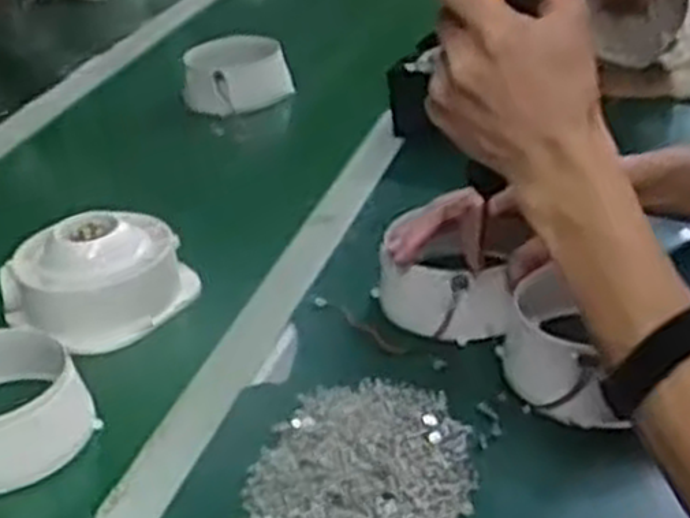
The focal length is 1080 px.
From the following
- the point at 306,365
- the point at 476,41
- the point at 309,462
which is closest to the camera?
the point at 476,41

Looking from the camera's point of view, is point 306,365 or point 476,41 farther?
point 306,365

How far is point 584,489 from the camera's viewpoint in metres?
0.615

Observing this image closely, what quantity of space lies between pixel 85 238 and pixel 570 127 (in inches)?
16.95

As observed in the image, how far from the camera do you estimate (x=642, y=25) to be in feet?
3.761

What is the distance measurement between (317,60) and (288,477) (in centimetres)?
163.5

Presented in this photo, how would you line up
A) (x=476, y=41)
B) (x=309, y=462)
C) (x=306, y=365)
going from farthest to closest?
(x=306, y=365) → (x=309, y=462) → (x=476, y=41)

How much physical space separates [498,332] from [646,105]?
1.508ft

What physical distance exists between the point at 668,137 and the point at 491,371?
47.1cm

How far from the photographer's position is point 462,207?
746mm

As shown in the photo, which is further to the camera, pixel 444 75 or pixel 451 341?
pixel 451 341

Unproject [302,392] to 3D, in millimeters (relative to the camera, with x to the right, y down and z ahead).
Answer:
(-29, 89, 721)

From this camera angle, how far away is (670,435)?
0.515 m

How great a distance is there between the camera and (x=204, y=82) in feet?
3.965

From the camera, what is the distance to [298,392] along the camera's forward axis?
0.724 meters

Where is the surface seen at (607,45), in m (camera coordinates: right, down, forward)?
(0.282, -0.230, 1.196)

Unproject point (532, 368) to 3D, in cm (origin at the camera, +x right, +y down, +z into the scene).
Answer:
(11.8, 7.0, 69.8)

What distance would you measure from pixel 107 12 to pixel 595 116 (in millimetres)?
1276

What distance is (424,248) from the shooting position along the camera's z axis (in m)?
0.757

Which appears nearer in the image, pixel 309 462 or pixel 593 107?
pixel 593 107

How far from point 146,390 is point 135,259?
0.102 m

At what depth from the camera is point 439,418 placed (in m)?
0.684

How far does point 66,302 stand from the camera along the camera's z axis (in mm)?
807
